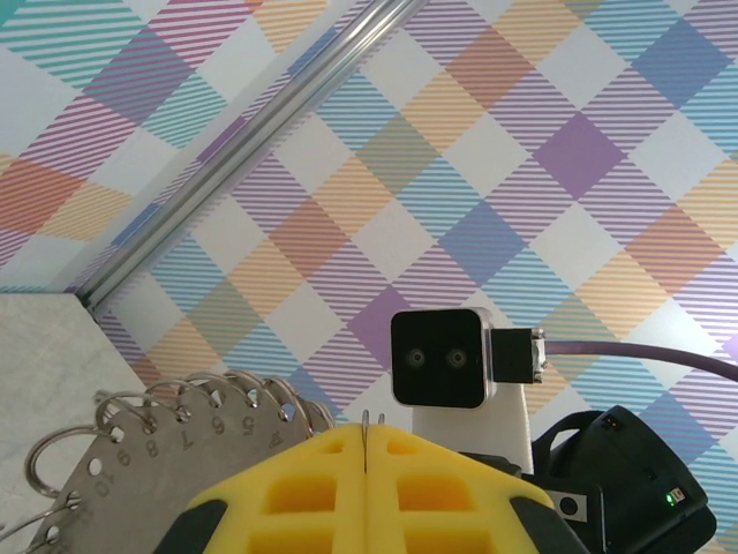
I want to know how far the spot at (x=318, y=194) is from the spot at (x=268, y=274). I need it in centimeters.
I'd say 14.0cm.
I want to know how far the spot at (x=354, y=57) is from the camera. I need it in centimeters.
Depth: 65.1cm.
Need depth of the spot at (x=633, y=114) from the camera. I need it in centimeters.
It's 60.8cm away.
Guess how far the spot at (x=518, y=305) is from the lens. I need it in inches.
Somewhere near 24.5in.
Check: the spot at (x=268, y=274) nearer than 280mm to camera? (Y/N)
N.
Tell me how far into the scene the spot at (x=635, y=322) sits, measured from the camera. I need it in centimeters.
Looks like 60.1cm.
